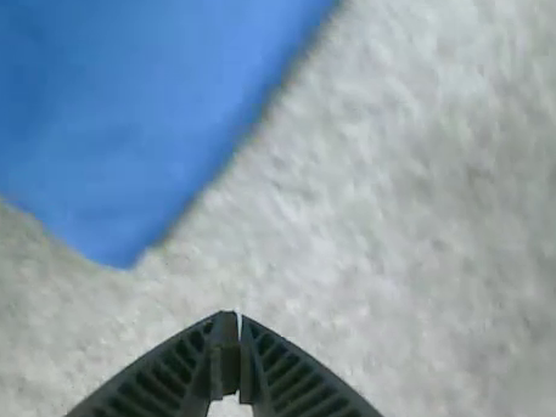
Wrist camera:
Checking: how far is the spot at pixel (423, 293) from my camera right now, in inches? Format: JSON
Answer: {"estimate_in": 9.2}
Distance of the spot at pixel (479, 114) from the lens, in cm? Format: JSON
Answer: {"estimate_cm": 21.9}
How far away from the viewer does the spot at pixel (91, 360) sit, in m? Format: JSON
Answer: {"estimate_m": 0.232}
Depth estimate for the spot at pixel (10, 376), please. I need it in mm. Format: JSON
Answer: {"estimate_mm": 232}
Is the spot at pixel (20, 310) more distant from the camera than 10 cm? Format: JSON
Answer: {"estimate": true}
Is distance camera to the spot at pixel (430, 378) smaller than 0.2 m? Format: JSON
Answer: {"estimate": false}
